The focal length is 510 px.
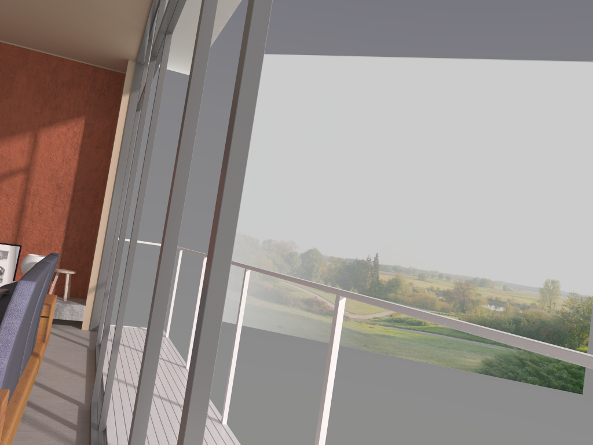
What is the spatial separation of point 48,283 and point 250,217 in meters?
20.5

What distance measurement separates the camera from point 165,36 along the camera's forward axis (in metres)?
3.01

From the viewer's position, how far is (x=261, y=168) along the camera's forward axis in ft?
78.1

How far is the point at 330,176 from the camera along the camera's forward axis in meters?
22.8

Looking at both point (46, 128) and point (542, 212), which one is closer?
point (46, 128)

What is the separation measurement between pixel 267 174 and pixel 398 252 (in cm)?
693

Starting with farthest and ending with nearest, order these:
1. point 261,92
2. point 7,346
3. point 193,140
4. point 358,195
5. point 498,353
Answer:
point 261,92, point 358,195, point 498,353, point 7,346, point 193,140

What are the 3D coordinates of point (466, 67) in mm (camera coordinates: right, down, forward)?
(7113, -6483, 21491)

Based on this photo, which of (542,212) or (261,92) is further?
(261,92)

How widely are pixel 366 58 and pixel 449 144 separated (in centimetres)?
541

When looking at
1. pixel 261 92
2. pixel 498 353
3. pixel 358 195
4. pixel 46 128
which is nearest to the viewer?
pixel 46 128

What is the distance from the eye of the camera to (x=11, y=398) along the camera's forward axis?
2.48 metres

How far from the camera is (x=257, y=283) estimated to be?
23271 mm

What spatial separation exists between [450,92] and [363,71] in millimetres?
3880

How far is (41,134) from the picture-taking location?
20.3 ft

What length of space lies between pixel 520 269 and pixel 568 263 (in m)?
1.73

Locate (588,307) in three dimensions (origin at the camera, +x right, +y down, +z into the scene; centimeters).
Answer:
(1092, 318, 1923)

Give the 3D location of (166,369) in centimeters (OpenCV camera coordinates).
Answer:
(-110, 124, 433)

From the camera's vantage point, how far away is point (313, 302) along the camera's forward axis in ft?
73.5

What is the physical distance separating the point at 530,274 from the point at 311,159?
10.2 metres

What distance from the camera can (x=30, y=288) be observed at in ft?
6.69

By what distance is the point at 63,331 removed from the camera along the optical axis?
18.3ft

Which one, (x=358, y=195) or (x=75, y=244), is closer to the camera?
(x=75, y=244)
